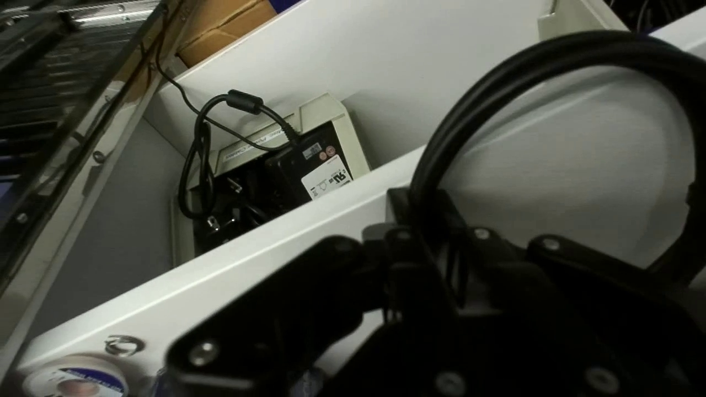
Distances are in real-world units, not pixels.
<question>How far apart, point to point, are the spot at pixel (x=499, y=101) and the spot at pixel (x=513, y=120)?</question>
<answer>1.1 in</answer>
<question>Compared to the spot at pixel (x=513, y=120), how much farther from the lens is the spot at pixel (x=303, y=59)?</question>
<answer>12.5 in</answer>
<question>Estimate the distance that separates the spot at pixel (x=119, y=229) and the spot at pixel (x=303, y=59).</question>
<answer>10.6 in</answer>
